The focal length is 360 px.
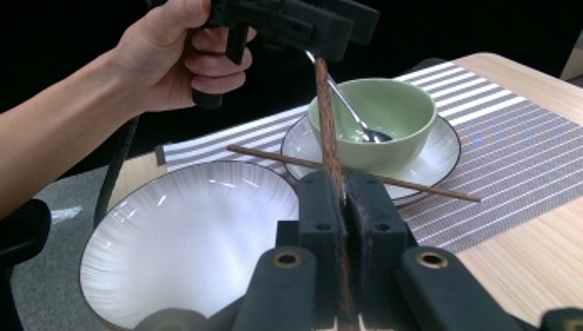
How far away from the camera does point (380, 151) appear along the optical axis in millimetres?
307

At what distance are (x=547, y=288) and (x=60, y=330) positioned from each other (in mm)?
1213

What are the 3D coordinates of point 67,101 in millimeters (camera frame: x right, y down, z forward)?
(-174, -50, 290)

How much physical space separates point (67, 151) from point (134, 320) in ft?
0.49

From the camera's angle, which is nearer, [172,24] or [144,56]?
[172,24]

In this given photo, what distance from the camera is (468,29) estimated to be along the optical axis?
1.55 meters

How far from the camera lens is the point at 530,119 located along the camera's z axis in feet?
1.38

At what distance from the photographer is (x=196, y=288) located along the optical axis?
28.8 cm

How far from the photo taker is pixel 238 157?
1.445 feet

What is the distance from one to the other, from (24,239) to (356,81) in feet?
1.18

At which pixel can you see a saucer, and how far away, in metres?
[440, 157], 0.368 metres

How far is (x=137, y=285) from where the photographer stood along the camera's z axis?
292 mm

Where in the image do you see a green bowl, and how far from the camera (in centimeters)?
(373, 116), 40.0 centimeters

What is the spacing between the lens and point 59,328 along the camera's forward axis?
1045mm

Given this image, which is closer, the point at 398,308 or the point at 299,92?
the point at 398,308

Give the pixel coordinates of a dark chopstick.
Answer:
[326,112]

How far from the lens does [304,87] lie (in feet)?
5.06

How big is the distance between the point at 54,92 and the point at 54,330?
3.411 feet

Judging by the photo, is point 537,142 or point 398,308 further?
point 537,142

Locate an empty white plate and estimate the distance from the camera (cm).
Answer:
(177,238), 33.2 cm

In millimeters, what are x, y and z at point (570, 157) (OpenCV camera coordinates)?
(286, -8, 359)
